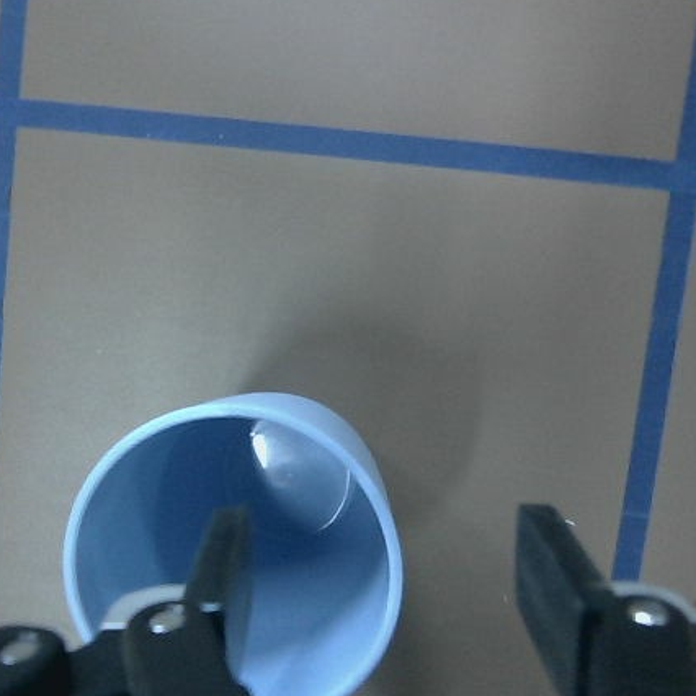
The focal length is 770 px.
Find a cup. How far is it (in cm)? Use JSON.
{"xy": [278, 455], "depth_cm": 28.3}
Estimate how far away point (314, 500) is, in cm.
28.4
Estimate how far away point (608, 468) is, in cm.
27.8
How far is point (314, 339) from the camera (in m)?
0.282
